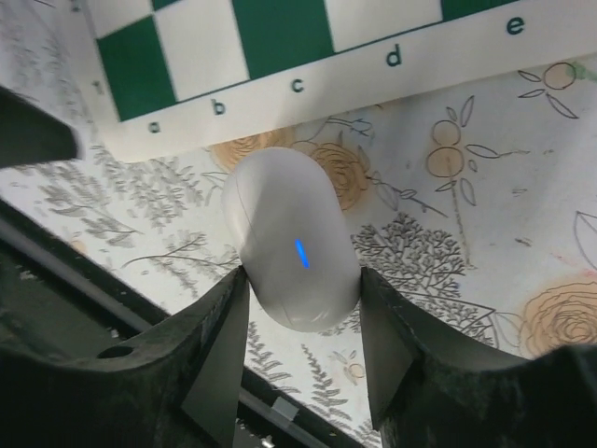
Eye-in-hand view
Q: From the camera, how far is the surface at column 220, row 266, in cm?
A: 19.9 cm.
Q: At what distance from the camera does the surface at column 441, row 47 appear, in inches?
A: 5.1 in.
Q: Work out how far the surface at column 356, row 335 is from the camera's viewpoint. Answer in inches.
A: 7.1 in.
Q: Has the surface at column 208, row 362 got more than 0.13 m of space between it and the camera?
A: No.
